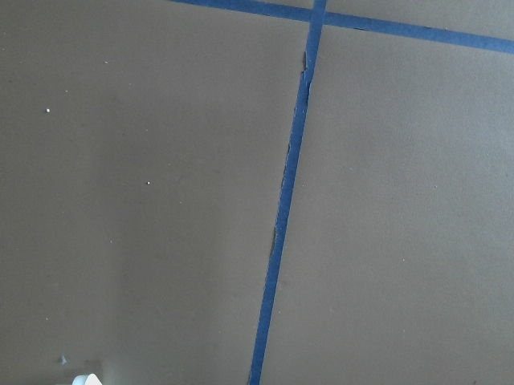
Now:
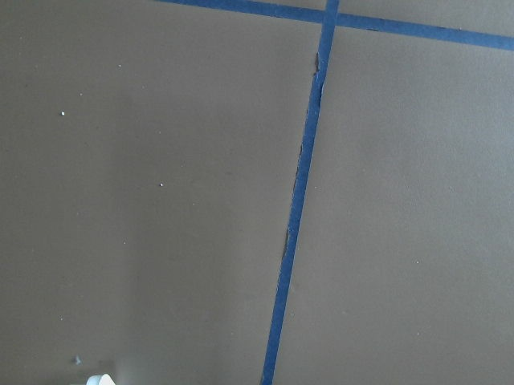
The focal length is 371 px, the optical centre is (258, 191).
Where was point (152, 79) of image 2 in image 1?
[139, 76]
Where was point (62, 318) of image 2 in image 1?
[47, 318]
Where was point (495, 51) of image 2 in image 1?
[480, 52]
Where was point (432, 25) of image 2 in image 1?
[418, 25]
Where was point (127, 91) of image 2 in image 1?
[113, 89]
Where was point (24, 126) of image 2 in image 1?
[8, 123]
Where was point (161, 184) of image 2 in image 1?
[148, 182]
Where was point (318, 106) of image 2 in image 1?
[306, 104]
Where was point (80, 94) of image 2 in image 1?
[66, 91]
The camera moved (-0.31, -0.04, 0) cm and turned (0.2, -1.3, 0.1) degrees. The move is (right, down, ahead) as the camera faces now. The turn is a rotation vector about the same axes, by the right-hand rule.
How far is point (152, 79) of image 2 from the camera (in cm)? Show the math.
Same point in image 1: (139, 76)
Lens distortion: small
With the camera's turn undone = (139, 76) rotated by (-0.2, 1.3, -0.1) degrees = (148, 78)
Shift in x = 148 - 152 = -4 px, too small to triangulate
Depth ≈ 31.4 cm
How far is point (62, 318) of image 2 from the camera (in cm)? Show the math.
Same point in image 1: (47, 318)
Lens distortion: small
With the camera's turn undone = (47, 318) rotated by (-0.2, 1.3, -0.1) degrees = (58, 318)
Shift in x = 58 - 62 = -4 px, too small to triangulate
Depth ≈ 34.1 cm
